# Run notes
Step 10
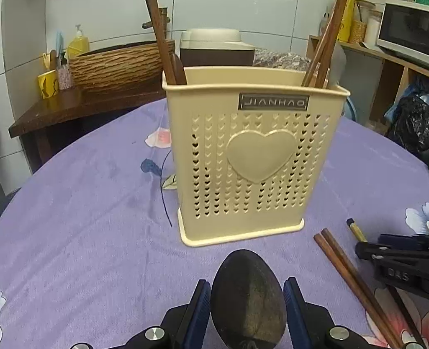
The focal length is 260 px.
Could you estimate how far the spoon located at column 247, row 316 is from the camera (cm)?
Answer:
9.7 cm.
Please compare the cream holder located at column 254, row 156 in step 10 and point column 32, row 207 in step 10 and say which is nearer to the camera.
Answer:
The cream holder located at column 254, row 156 in step 10.
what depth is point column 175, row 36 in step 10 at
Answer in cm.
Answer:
105.9 cm.
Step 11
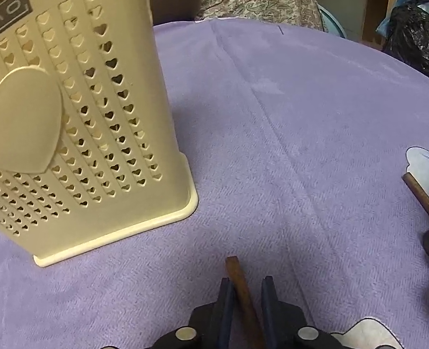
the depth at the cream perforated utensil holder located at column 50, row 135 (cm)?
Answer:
9.0 cm.
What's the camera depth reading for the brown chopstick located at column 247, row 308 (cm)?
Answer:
11.1 cm.
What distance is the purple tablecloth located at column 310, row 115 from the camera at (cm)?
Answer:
21.2 cm.
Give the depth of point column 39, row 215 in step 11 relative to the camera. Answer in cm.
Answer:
11.7 cm.
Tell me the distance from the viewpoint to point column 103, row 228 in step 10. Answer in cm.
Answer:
26.1 cm.
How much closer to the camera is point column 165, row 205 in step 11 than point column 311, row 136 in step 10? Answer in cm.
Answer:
5.0 cm.
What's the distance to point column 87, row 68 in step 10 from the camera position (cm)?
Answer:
68.2 cm.
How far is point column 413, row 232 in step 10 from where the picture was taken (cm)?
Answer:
25.6 cm.
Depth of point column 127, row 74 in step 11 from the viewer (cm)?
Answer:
8.6 cm.
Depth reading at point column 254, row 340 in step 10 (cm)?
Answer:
9.0 cm.
